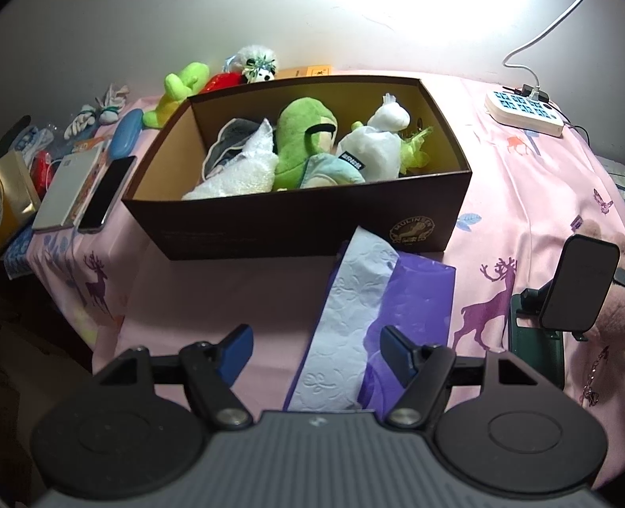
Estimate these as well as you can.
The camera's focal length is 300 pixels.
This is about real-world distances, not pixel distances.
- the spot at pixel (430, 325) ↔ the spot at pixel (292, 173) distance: 22 cm
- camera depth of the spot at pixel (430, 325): 19 cm
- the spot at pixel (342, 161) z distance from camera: 30 cm
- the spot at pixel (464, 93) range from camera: 49 cm
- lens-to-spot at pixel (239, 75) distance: 52 cm
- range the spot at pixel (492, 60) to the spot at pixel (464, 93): 16 cm
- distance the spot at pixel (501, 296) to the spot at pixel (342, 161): 21 cm
